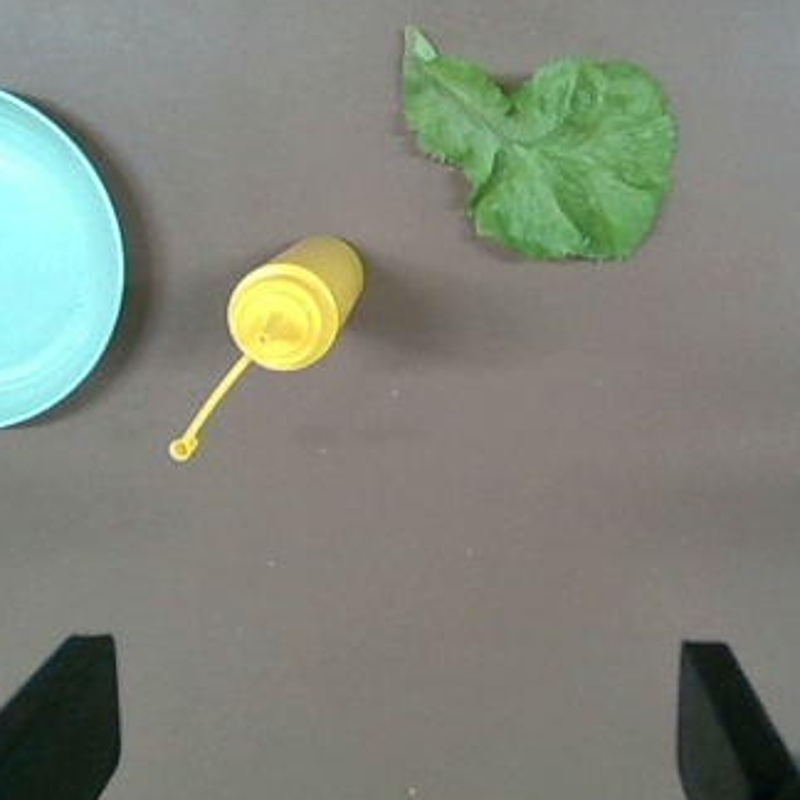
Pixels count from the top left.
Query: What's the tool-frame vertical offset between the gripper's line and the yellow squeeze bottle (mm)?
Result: up by 36
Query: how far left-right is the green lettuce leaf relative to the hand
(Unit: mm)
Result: right by 68
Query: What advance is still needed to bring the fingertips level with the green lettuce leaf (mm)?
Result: 381
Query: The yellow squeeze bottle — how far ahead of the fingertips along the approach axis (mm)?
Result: 243
